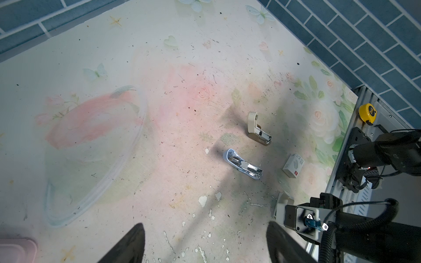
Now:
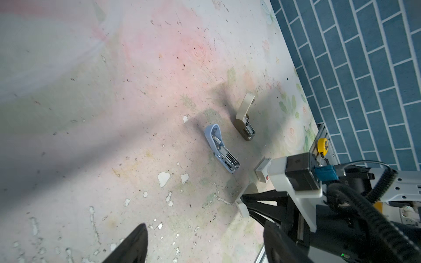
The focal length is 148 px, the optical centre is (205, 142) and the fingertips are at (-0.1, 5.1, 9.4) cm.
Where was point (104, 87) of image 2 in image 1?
[150, 153]
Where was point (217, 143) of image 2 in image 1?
[236, 162]
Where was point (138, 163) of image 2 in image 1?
[183, 195]
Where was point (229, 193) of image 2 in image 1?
[260, 197]
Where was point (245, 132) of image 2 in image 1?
[262, 140]
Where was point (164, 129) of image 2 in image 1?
[194, 165]
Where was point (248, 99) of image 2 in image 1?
[251, 117]
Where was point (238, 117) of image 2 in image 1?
[250, 131]
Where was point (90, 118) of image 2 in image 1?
[148, 177]
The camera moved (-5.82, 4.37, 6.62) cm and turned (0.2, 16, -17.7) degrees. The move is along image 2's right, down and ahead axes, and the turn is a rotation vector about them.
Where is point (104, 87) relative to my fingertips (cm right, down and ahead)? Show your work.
In image 1: (150, 153)
Lens distortion: small, but non-square pixels can throw off triangulation
Depth ≈ 19.7 cm
Right of the camera ≈ -13.4 cm
Down from the camera ≈ -7.0 cm
Offset = (right, down, depth) − fingertips = (-13.4, -7.0, 19.7) − (-0.1, 5.1, 9.4) = (-13.3, -12.1, 10.3) cm
If I closed now, would that point be between the fingertips? no
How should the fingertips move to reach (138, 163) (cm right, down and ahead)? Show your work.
In image 1: (183, 195)
Lens distortion: small, but non-square pixels can throw off triangulation
Depth ≈ 20.6 cm
Right of the camera ≈ -9.3 cm
Down from the camera ≈ 2.7 cm
Offset = (right, down, depth) − fingertips = (-9.3, 2.7, 20.6) − (-0.1, 5.1, 9.4) = (-9.2, -2.4, 11.2) cm
If I closed now, would that point be between the fingertips? no
